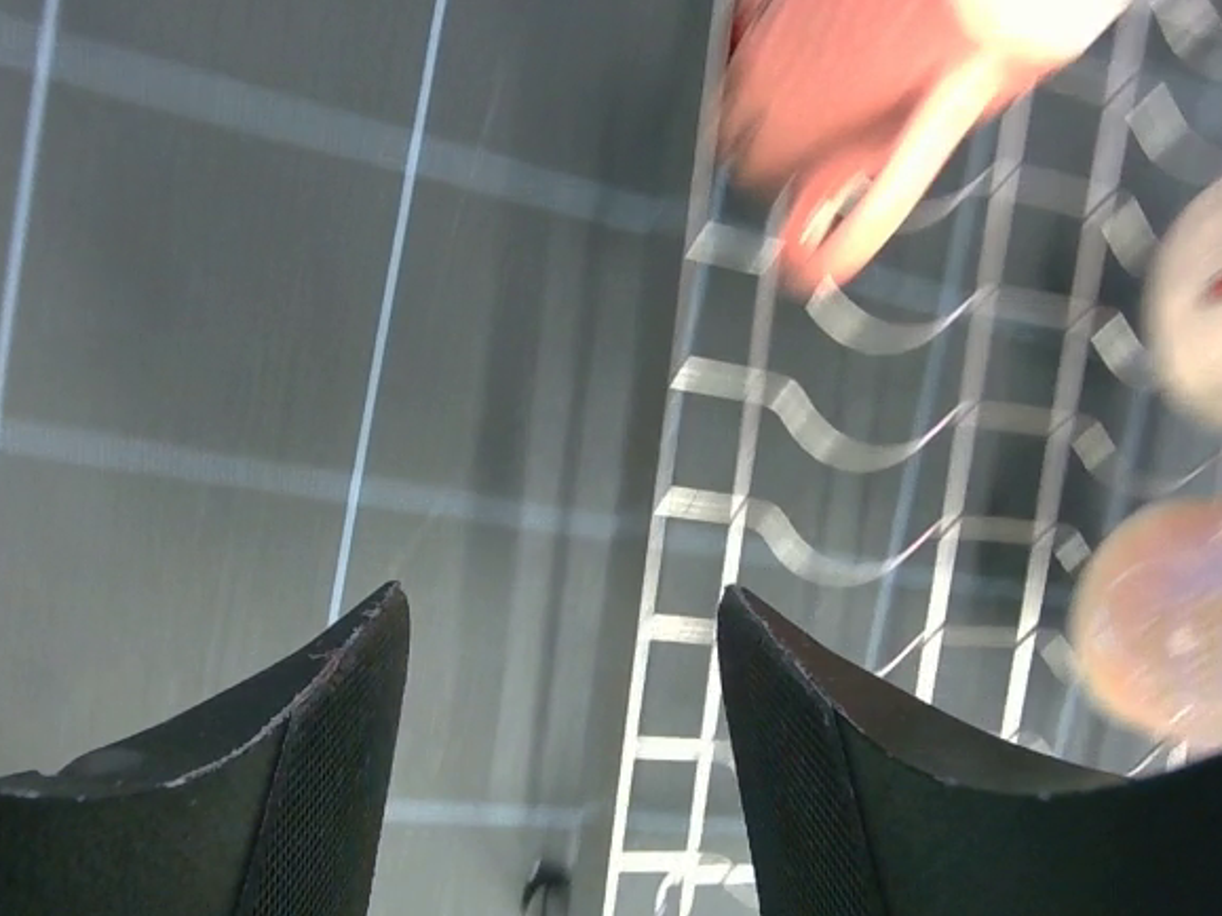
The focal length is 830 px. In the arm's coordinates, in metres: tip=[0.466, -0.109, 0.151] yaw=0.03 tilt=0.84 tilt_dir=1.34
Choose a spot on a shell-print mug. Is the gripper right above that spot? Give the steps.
Shell-print mug: pixel (853, 91)
Going straight down, the gripper lands at: (451, 531)
Error right in the picture: about 0.075 m
Error up in the picture: about 0.109 m
Picture right, in the arm's axes = (cos(yaw), sin(yaw)) = (cos(0.03), sin(0.03)) = (1.000, 0.030)
Picture up, in the arm's axes = (-sin(yaw), cos(yaw)) = (-0.030, 1.000)
Move = error right * picture right + error up * picture up = 0.075 * (1.000, 0.030) + 0.109 * (-0.030, 1.000) = (0.072, 0.111) m
Target = tip + move = (0.466, -0.109) + (0.072, 0.111) = (0.538, 0.002) m
Length of the move = sqrt(0.072^2 + 0.111^2) = 0.132 m
Lined up (within 0.02 m)? 0.132 >= 0.02, so no
